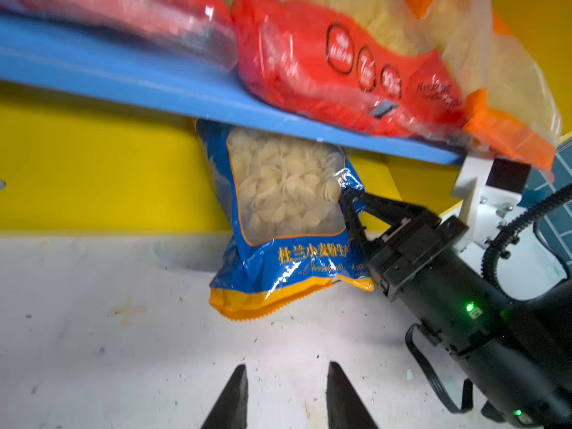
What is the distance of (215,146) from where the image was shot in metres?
0.208

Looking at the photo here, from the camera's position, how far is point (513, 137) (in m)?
0.180

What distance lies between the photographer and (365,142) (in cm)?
17.8

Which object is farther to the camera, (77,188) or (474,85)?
(77,188)

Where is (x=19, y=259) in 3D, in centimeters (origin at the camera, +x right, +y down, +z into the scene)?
(-20.1, 3.1, 17.9)

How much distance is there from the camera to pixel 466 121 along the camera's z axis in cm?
15.6

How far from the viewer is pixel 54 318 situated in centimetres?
16.8

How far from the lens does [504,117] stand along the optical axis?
162 mm

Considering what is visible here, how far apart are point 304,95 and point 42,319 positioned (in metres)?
0.225

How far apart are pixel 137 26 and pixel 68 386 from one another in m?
0.204

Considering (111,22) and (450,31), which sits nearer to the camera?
(111,22)

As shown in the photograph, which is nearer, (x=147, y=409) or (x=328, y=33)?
(x=328, y=33)

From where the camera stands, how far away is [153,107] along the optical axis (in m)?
0.123

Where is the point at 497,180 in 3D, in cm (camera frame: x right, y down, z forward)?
(16.9, -2.5, 19.5)

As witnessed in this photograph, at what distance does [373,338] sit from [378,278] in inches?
5.08

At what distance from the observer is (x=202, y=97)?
0.418ft

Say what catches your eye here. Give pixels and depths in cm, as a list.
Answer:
- blue-orange pasta bag (283, 193): 19.5 cm

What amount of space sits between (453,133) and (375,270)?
0.108 meters
